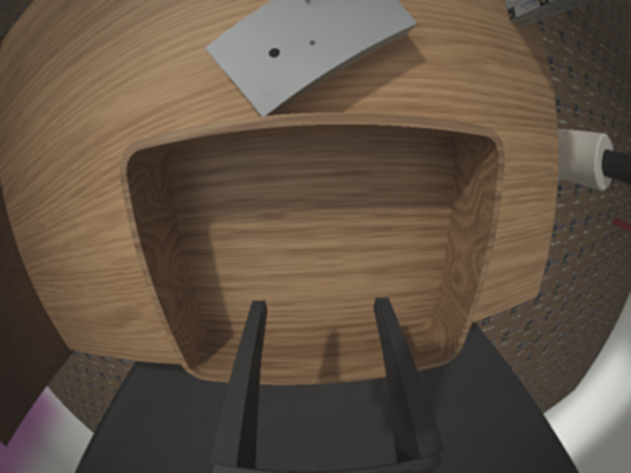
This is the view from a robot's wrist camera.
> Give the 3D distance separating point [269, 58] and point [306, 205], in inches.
4.8 inches.
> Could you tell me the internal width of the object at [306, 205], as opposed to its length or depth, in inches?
7.9 inches.
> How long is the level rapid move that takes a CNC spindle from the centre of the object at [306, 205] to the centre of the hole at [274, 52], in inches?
6.5 inches.
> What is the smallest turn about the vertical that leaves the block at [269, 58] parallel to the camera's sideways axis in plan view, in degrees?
37 degrees.
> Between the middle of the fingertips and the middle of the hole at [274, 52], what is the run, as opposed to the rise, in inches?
6.5 inches.
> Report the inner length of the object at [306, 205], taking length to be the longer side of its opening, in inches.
10.0 inches.
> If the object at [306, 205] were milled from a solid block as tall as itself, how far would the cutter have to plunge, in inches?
2.4 inches.
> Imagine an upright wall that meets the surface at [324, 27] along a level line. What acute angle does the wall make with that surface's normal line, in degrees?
0 degrees.
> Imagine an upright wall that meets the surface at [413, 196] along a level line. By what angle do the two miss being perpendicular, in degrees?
0 degrees.
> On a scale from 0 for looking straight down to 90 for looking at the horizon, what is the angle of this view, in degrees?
20 degrees.
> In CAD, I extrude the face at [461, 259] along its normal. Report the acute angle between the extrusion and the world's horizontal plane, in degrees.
0 degrees.
